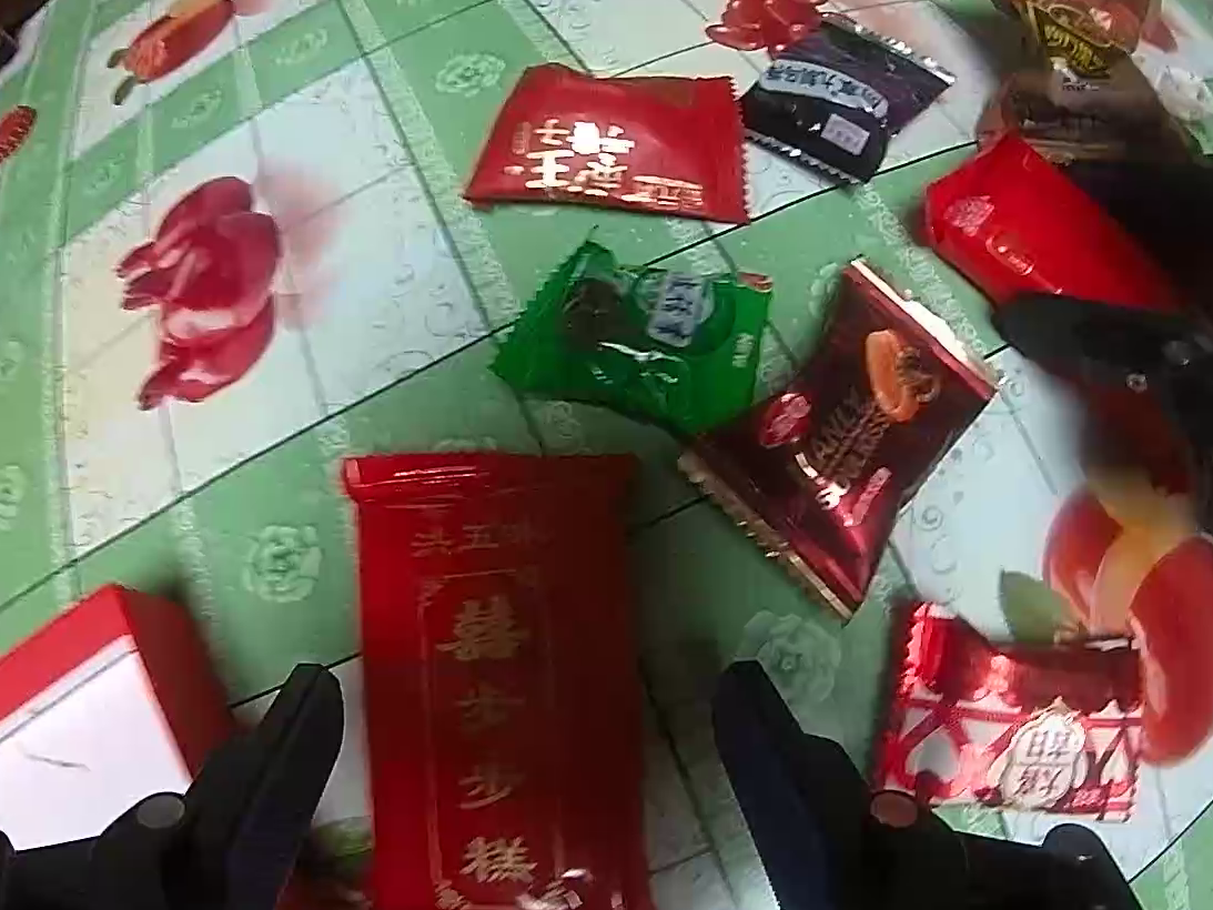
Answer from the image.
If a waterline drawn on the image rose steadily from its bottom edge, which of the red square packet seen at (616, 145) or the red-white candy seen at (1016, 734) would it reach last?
The red square packet
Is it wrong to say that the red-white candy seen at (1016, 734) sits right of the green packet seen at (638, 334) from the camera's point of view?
No
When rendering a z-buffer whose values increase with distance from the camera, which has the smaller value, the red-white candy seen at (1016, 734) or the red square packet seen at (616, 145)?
The red-white candy
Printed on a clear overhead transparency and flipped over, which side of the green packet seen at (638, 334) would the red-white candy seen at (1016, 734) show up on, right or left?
Left
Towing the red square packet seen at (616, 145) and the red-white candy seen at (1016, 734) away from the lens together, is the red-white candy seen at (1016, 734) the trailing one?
Yes
